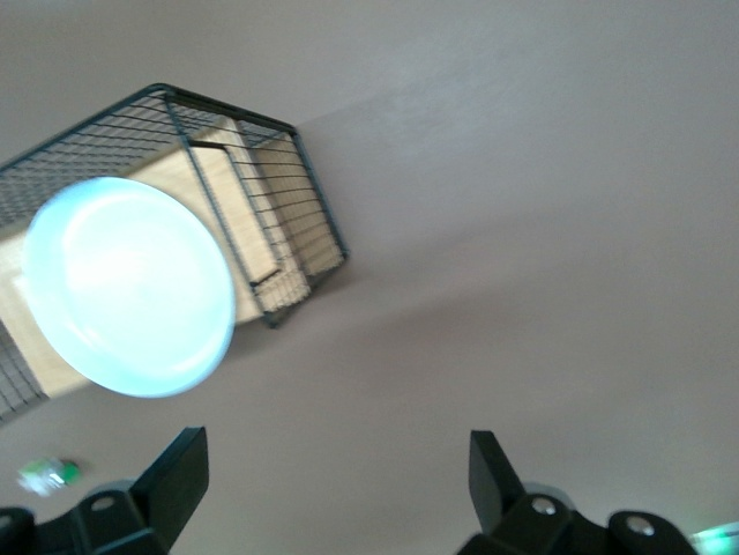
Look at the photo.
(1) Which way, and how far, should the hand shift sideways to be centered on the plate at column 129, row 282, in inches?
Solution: To line the gripper up with the plate at column 129, row 282, it needs to move 7.2 inches left.
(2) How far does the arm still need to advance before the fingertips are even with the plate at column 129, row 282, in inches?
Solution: The approach-axis offset between the TCP and the plate at column 129, row 282 is 7.9 inches.
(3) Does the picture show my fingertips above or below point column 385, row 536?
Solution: In the picture, the fingertips are above point column 385, row 536.
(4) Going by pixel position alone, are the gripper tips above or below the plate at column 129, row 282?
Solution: The gripper tips appear below the plate at column 129, row 282 in the photo.
